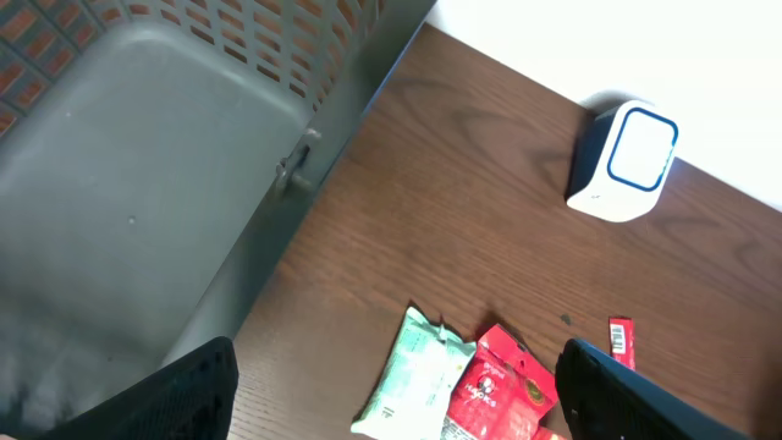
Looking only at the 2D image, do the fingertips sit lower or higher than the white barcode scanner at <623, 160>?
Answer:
lower
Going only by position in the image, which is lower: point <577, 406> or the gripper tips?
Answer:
point <577, 406>
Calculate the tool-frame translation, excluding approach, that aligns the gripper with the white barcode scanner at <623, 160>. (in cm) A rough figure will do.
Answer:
26 centimeters to the right / 6 centimeters down
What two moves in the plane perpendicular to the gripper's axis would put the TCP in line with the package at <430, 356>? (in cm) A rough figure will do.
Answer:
4 centimeters to the right / 23 centimeters down
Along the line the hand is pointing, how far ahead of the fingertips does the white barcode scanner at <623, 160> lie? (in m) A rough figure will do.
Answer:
0.36 meters
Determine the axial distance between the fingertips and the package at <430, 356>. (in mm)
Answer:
227 millimeters
